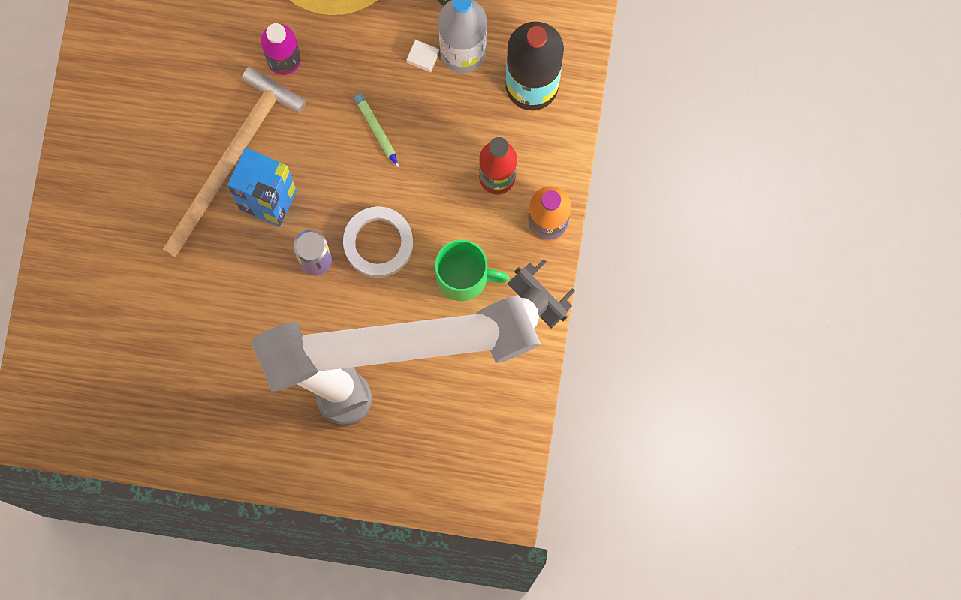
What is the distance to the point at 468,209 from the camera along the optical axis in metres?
3.99

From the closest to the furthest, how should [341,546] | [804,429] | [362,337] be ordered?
[362,337] < [341,546] < [804,429]

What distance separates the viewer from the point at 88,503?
3.75 m

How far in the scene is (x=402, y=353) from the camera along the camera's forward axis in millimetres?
3297

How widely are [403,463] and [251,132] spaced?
0.60 meters

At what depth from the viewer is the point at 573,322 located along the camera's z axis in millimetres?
4654

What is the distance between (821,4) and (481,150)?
116.0 centimetres

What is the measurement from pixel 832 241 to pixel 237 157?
1.29 m

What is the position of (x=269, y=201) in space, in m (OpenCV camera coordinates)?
(-0.327, -0.153, 3.784)

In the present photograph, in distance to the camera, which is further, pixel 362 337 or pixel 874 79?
pixel 874 79

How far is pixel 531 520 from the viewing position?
12.834ft

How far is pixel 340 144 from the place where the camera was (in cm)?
400.5

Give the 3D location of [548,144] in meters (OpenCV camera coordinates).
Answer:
(0.112, -0.256, 4.006)

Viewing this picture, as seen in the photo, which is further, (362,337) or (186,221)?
(186,221)

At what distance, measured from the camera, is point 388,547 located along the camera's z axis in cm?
363.7

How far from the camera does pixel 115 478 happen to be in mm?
3920

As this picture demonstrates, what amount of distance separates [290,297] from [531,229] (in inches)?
16.07
